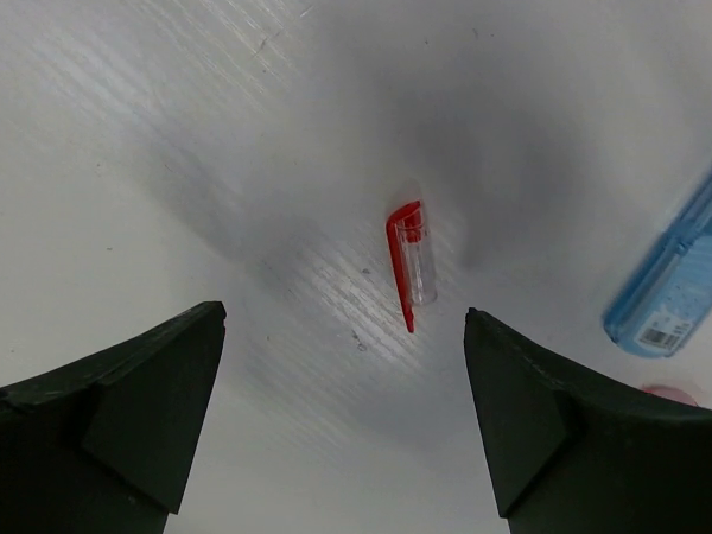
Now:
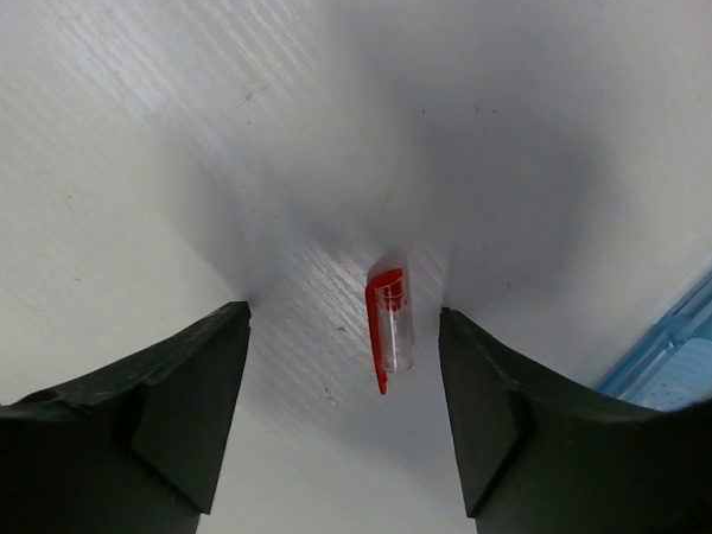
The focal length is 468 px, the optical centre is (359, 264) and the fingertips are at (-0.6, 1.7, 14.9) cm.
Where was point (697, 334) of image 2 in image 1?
[704, 232]
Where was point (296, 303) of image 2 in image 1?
[315, 251]
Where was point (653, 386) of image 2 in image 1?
[668, 290]
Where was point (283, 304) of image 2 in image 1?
[300, 255]
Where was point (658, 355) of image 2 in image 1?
[670, 259]
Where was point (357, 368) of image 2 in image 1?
[384, 310]
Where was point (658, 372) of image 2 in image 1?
[671, 275]
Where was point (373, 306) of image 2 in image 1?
[394, 241]
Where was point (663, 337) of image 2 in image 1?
[673, 241]
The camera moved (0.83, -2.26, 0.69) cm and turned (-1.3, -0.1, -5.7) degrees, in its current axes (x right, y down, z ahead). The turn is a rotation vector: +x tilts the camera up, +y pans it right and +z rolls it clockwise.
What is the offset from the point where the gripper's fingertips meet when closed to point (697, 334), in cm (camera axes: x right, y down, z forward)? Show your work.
In image 1: (704, 232)
Lens distortion: small
With the camera's turn undone = (704, 232) rotated by (1.3, 0.1, 5.7) degrees = (708, 256)
Parallax in y = 256 - 334 = -78 px
Pixels from centre = 256 - 264 = -8 px
Depth = (focal length * move down - pixels from centre * move ahead) / parallax = (468 * (-2.26) - (-8) * 0.69) / (-78) = (-1057.68 - (-5.52)) / (-78) = -1052.16 / (-78) = 13.5 cm
Right of the camera ~ 9.9 cm
Down from the camera ~ 2.0 cm
Offset = (right, down, depth) - fingertips = (9.9, 2.0, 13.5) - (-0.6, 1.7, 14.9) = (10.5, 0.3, -1.4) cm
Would the fingertips close on that exact spot? no
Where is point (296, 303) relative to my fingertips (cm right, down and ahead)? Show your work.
In image 1: (315, 251)
Lens distortion: small
With the camera's turn undone = (315, 251) rotated by (1.3, 0.1, 5.7) degrees = (318, 236)
Parallax in y = 236 - 303 = -67 px
Pixels from centre = 236 - 264 = -28 px
Depth = (focal length * move down - pixels from centre * move ahead) / parallax = (468 * (-2.26) - (-28) * 0.69) / (-67) = (-1057.68 - (-19.32)) / (-67) = -1038.36 / (-67) = 15.5 cm
Right of the camera = (x - centre x) * depth / focal length = (296 - 359) * 15.5 / 468 = -2.1 cm
Down from the camera = (y - centre y) * depth / focal length = (303 - 264) * 15.5 / 468 = 1.3 cm
Offset = (right, down, depth) - fingertips = (-2.1, 1.3, 15.5) - (-0.6, 1.7, 14.9) = (-1.5, -0.4, 0.6) cm
Would the fingertips close on that exact spot? maybe
